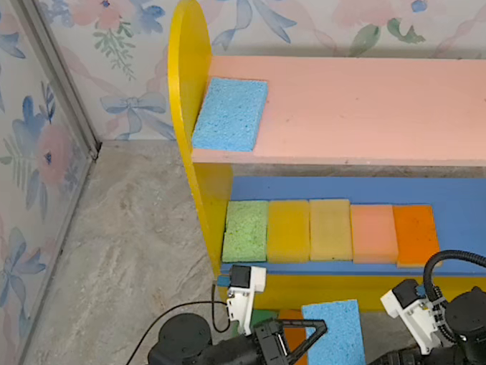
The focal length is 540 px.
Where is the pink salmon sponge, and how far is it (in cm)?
(374, 242), 85.9 cm
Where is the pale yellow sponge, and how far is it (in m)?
(330, 219), 0.892 m
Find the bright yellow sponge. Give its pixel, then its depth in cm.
(289, 238), 87.3 cm
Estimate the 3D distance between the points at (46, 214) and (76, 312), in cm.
23.8
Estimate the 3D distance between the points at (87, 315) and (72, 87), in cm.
48.3
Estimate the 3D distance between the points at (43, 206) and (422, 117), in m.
0.802
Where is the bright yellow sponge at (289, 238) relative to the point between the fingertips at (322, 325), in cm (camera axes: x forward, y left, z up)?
14.9, 5.2, 10.7
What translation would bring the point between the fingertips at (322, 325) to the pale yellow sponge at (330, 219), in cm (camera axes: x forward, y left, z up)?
16.9, -1.5, 13.6
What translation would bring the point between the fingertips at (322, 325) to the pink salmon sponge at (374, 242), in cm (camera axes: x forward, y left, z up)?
13.5, -8.5, 10.2
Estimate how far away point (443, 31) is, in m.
1.049
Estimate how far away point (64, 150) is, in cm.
115.7
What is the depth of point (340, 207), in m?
0.908
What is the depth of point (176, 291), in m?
0.996
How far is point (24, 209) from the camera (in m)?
1.011
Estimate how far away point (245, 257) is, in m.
0.852
